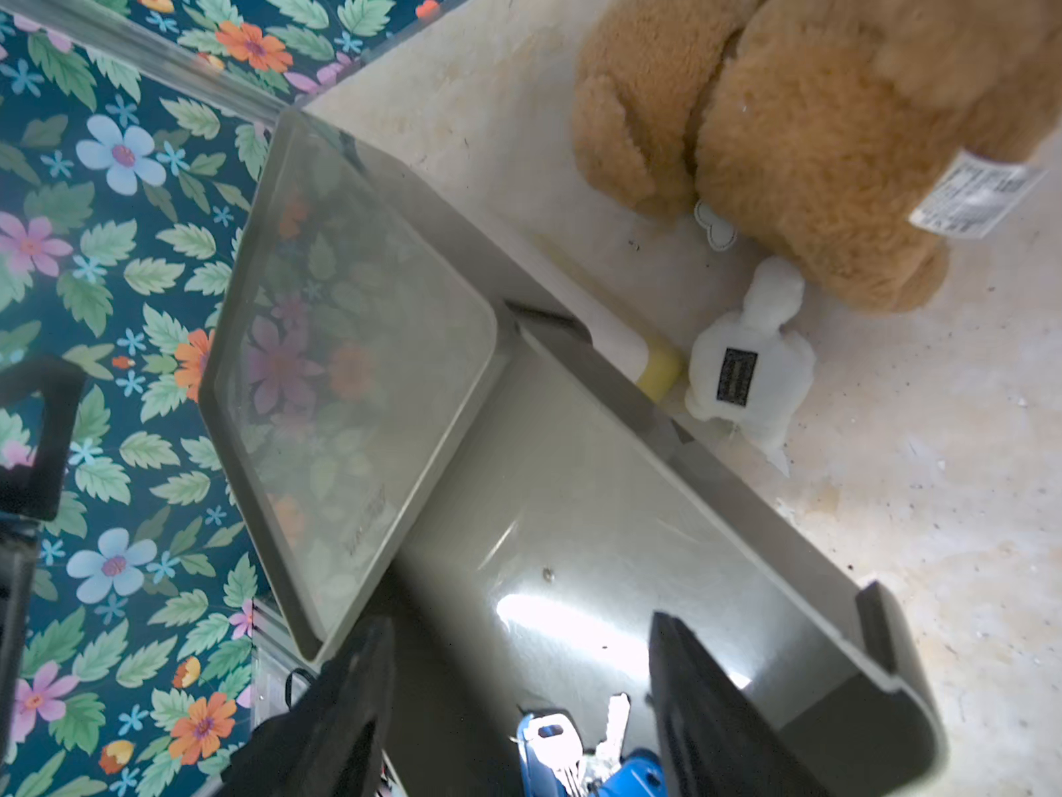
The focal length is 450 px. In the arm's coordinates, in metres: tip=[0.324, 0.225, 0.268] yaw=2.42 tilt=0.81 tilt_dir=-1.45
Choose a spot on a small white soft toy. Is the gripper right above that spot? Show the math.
Small white soft toy: at (747, 366)
Where the gripper would land: (678, 531)
Error right in the image ≈ 0.008 m
Error up in the image ≈ 0.071 m
Image right, in the arm's axes = (cos(yaw), sin(yaw)) = (cos(2.42), sin(2.42)) = (-0.751, 0.661)
Image up, in the arm's axes = (-sin(yaw), cos(yaw)) = (-0.661, -0.751)
Move = error right * image right + error up * image up = 0.008 * (-0.751, 0.661) + 0.071 * (-0.661, -0.751) = (-0.053, -0.048) m
Target = tip + move = (0.324, 0.225) + (-0.053, -0.048) = (0.271, 0.177) m
Length of the move = sqrt((-0.053)^2 + (-0.048)^2) = 0.072 m
Lined up (within 0.02 m)? 0.072 >= 0.02, so no
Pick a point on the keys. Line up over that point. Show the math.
Keys: at (574, 749)
Where the gripper would land: (678, 531)
Error right in the image ≈ -0.051 m
Error up in the image ≈ -0.107 m
Image right, in the arm's axes = (cos(yaw), sin(yaw)) = (cos(2.42), sin(2.42)) = (-0.751, 0.661)
Image up, in the arm's axes = (-sin(yaw), cos(yaw)) = (-0.661, -0.751)
Move = error right * image right + error up * image up = -0.051 * (-0.751, 0.661) + (-0.107) * (-0.661, -0.751) = (0.109, 0.047) m
Target = tip + move = (0.324, 0.225) + (0.109, 0.047) = (0.433, 0.272) m
Length of the move = sqrt(0.109^2 + 0.047^2) = 0.119 m
Already lined up (within 0.02 m)? 0.119 >= 0.02, so no
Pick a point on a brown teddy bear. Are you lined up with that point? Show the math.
Brown teddy bear: at (816, 138)
Where the gripper would land: (678, 531)
Error right in the image ≈ 0.048 m
Error up in the image ≈ 0.142 m
Image right, in the arm's axes = (cos(yaw), sin(yaw)) = (cos(2.42), sin(2.42)) = (-0.751, 0.661)
Image up, in the arm's axes = (-sin(yaw), cos(yaw)) = (-0.661, -0.751)
Move = error right * image right + error up * image up = 0.048 * (-0.751, 0.661) + 0.142 * (-0.661, -0.751) = (-0.130, -0.075) m
Target = tip + move = (0.324, 0.225) + (-0.130, -0.075) = (0.194, 0.150) m
Length of the move = sqrt((-0.130)^2 + (-0.075)^2) = 0.150 m
Lined up (within 0.02 m)? 0.150 >= 0.02, so no
